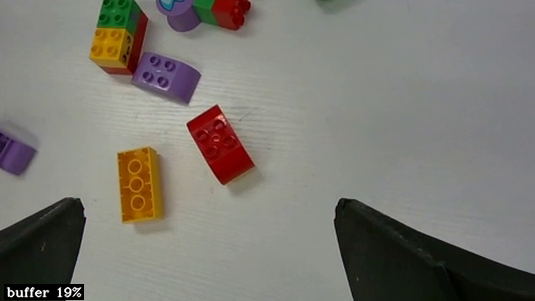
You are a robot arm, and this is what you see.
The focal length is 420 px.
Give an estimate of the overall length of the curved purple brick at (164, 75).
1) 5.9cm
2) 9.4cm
1
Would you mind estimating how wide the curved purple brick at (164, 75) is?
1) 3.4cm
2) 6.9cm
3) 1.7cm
1
